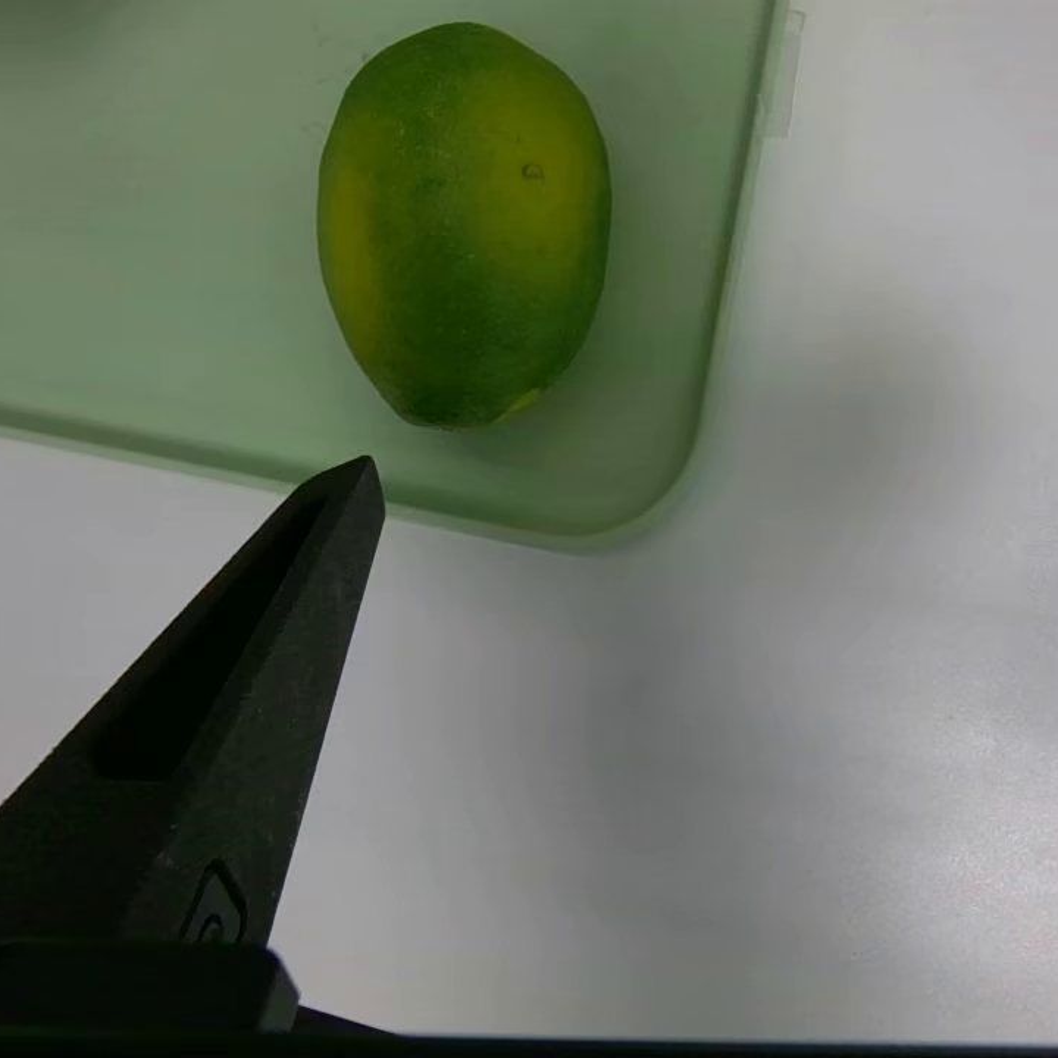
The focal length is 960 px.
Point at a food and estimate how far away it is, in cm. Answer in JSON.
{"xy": [465, 174], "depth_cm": 18.1}
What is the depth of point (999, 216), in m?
0.226
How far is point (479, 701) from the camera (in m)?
0.253
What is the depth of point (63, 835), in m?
0.068
